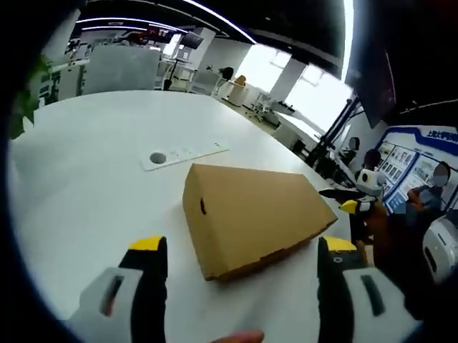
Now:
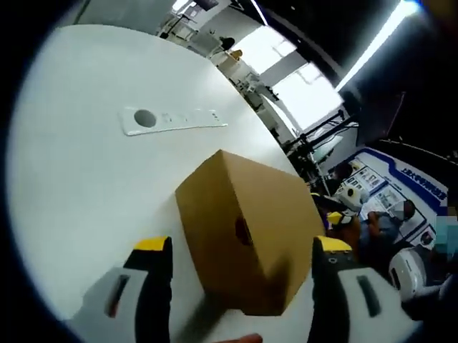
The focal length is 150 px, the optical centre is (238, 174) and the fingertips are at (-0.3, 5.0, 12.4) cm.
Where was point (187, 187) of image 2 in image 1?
[185, 195]
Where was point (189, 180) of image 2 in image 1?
[186, 189]
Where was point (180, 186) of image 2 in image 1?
[183, 195]
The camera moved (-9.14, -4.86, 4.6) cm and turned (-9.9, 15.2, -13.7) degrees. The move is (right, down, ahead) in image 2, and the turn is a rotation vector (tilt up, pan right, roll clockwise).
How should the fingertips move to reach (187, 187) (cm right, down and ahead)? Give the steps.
Same point in image 1: (185, 195)
Lens distortion: small
With the camera's turn undone = (185, 195) rotated by (9.9, -15.2, 13.7) degrees = (134, 150)
Disparity in x = 134 - 187 = -53 px
Pixels from centre = 134 - 238 = -104 px
Depth = (focal length * move right - pixels from centre * move ahead) / disparity = (150 * (-9.14) - (-104) * 4.6) / (-53) = (-1371 - (-478.4)) / (-53) = -892.6 / (-53) = 16.8 cm
Right of the camera: about -6.0 cm
Down from the camera: about 1.5 cm
From the fingertips = (right, down, depth) - fingertips = (-6.0, 1.5, 16.8) - (-0.3, 5.0, 12.4) = (-5.7, -3.5, 4.4) cm
Between the fingers? no
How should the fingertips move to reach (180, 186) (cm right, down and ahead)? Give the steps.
Same point in image 1: (183, 195)
Lens distortion: small
With the camera's turn undone = (183, 195) rotated by (9.9, -15.2, 13.7) degrees = (131, 149)
Disparity in x = 131 - 180 = -49 px
Pixels from centre = 131 - 238 = -107 px
Depth = (focal length * move right - pixels from centre * move ahead) / disparity = (150 * (-9.14) - (-107) * 4.6) / (-49) = (-1371 - (-492.2)) / (-49) = -878.8 / (-49) = 17.9 cm
Right of the camera: about -7.3 cm
Down from the camera: about 1.5 cm
From the fingertips = (right, down, depth) - fingertips = (-7.3, 1.5, 17.9) - (-0.3, 5.0, 12.4) = (-7.0, -3.5, 5.5) cm
Between the fingers? no
